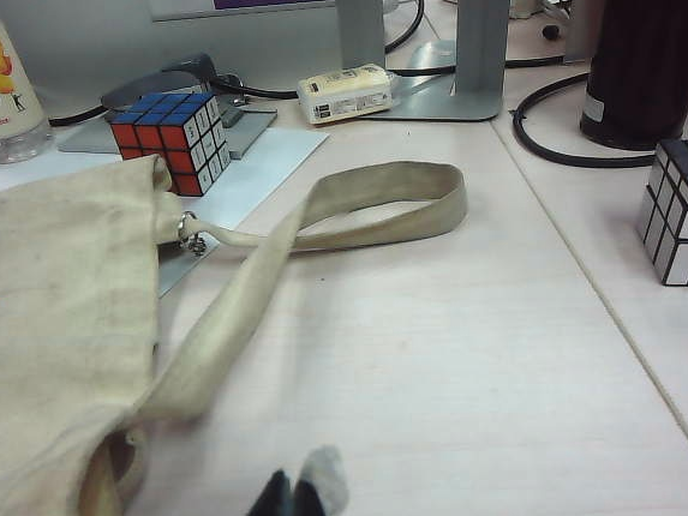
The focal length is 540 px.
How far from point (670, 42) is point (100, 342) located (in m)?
0.391

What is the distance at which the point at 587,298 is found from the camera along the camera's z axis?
0.285m

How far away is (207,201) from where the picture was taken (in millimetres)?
405

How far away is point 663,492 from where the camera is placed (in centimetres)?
20.0

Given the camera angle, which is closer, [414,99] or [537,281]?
[537,281]

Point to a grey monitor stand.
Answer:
(455, 53)

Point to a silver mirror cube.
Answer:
(686, 210)

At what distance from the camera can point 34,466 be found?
177 mm

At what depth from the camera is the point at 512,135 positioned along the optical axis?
442mm

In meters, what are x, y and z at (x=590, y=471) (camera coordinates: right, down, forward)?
(0.094, 0.082, 0.210)

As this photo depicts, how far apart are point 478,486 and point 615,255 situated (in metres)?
0.170

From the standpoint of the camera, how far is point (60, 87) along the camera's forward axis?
1.824 feet

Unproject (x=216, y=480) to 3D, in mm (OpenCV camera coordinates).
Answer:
(-51, 90, 219)

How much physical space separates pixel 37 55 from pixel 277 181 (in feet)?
1.007

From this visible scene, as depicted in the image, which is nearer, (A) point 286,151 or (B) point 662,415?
(B) point 662,415

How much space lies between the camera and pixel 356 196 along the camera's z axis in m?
0.372

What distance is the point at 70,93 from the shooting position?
1.835ft

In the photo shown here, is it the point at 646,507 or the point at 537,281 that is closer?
the point at 646,507

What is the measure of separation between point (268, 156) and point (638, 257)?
28.3 centimetres
